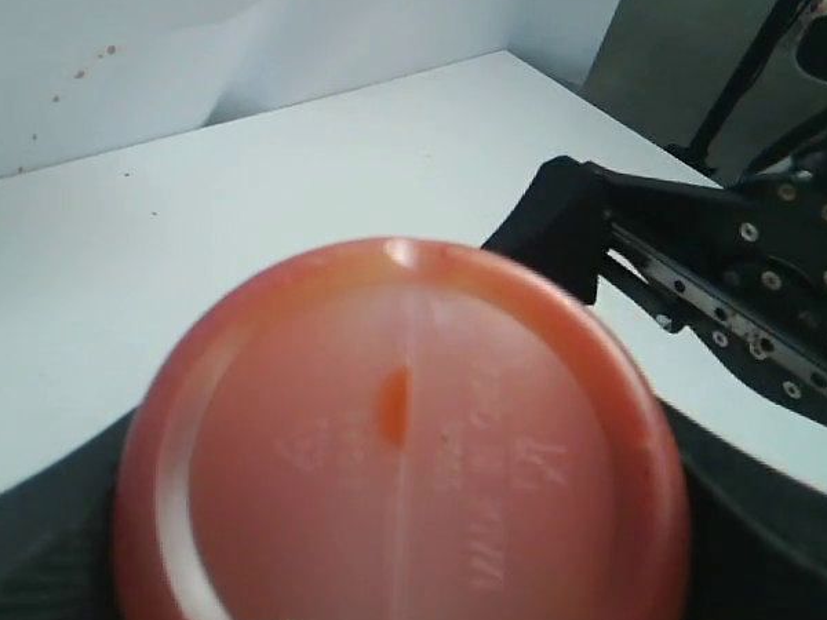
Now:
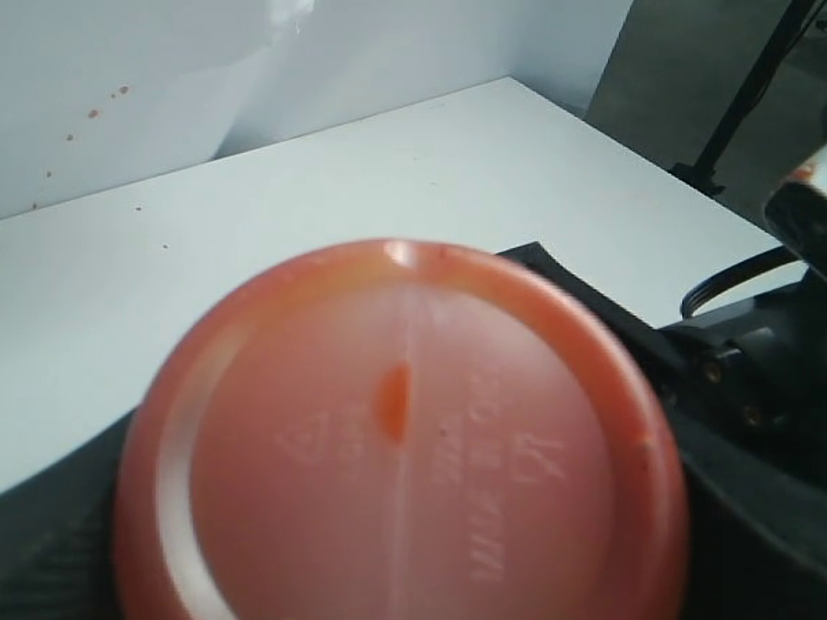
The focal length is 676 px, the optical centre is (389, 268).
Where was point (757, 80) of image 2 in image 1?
[753, 61]
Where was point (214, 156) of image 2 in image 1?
[204, 123]
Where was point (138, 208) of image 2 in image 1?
[127, 174]
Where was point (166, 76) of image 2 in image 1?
[155, 37]
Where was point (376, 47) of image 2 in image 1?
[371, 15]
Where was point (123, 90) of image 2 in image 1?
[110, 49]
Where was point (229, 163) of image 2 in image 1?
[219, 131]
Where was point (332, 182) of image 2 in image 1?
[325, 152]
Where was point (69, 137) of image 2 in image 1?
[55, 97]
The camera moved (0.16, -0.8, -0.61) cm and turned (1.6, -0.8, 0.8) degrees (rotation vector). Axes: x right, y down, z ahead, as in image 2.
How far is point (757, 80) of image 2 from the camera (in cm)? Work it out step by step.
Match in image 1: (753, 61)
Lens distortion: small
With the camera's turn undone = (753, 61) rotated by (-1.6, 0.8, -0.8) degrees = (759, 75)
Disparity in y = 75 − 80 = -5 px, too small to triangulate
Depth ≈ 144.3 cm
